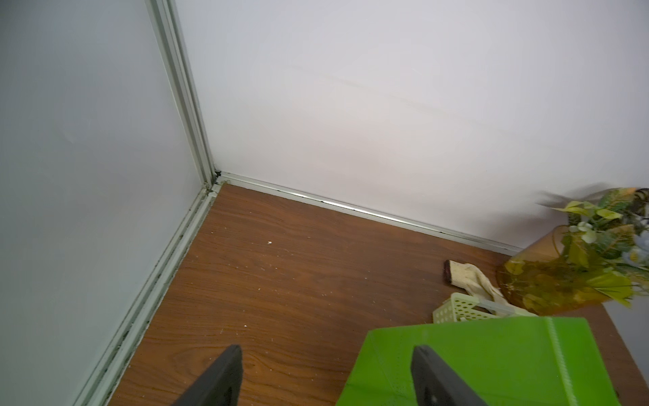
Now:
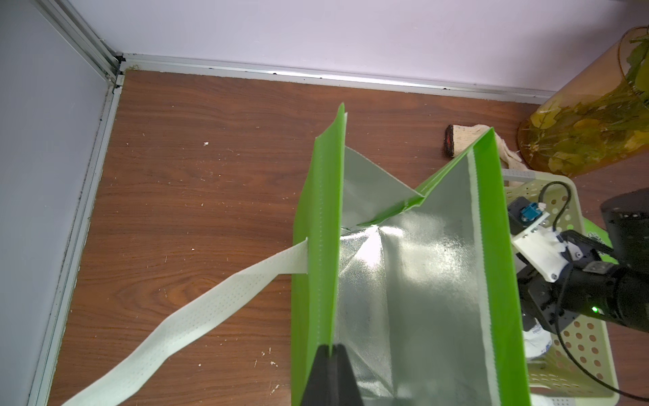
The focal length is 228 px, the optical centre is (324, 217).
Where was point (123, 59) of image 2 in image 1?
[219, 174]
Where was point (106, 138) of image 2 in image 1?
[198, 225]
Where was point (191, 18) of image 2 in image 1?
[280, 163]
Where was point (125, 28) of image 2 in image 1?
[234, 160]
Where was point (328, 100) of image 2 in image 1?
[360, 227]
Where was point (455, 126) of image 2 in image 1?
[451, 261]
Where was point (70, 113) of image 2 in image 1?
[180, 204]
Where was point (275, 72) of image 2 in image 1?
[323, 201]
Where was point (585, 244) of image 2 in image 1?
moved
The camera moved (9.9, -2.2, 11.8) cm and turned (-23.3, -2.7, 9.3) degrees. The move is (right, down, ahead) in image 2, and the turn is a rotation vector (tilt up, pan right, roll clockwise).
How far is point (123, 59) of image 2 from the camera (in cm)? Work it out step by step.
Match in image 1: (219, 174)
Lens distortion: small, but non-square pixels can throw off triangulation
Depth by eye ≈ 44.1 cm
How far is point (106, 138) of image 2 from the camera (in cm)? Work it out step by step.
Match in image 1: (198, 225)
Lens distortion: small
Corrected for the turn = (198, 225) rotated by (23.3, 2.7, -9.3) degrees = (201, 151)
Disparity in x = 201 - 106 = 95 px
Pixels from centre = 201 - 324 = -123 px
Depth = (focal length * move right - pixels from centre * move ahead) / disparity = (228 * 9.9 - (-123) * 11.8) / 95 = (2257.2 - (-1451.4)) / 95 = 3708.6 / 95 = 39.0 cm
